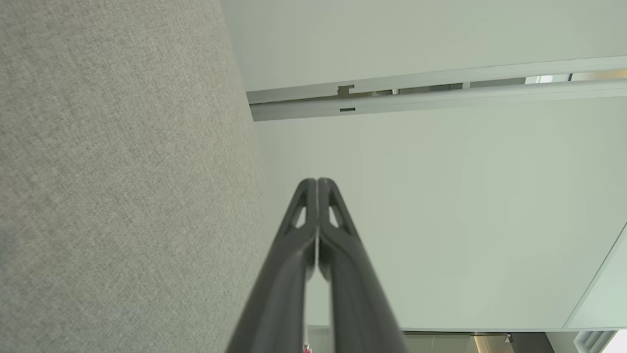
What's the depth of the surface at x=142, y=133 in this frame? 19.0cm
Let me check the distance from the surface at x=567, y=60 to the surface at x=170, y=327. 81.5cm
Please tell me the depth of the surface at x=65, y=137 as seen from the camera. 14.1cm
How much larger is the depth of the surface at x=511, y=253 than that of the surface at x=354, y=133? 18.1cm
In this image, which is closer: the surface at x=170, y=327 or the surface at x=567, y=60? The surface at x=170, y=327
